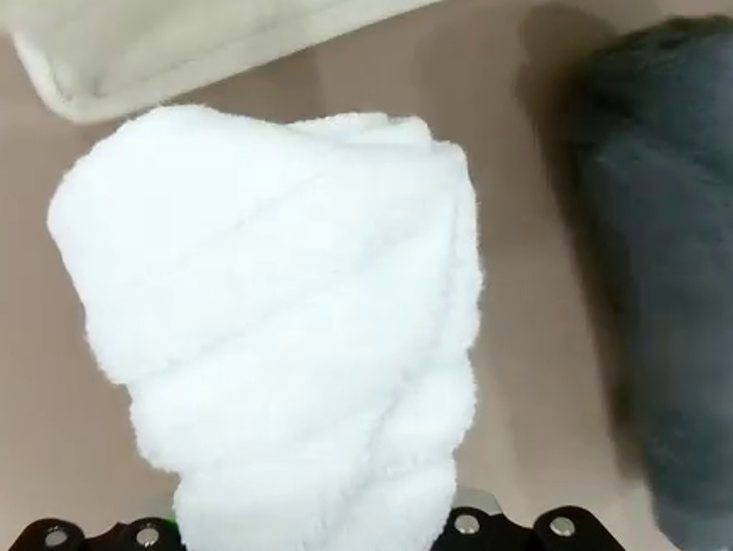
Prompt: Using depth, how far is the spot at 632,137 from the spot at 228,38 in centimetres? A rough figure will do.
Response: 13 centimetres

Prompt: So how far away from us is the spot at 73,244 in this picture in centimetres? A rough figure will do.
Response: 9 centimetres

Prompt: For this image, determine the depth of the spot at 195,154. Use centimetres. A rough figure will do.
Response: 9 centimetres

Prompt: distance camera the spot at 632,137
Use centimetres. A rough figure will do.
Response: 18 centimetres

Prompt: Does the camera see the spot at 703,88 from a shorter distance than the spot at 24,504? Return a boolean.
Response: True

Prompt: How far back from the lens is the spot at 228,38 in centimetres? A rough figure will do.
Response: 18 centimetres

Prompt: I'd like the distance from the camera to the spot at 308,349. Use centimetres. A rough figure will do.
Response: 9 centimetres

